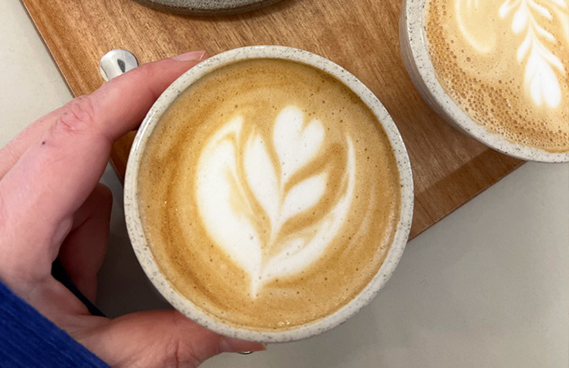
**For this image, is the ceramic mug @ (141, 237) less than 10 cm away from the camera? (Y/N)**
N

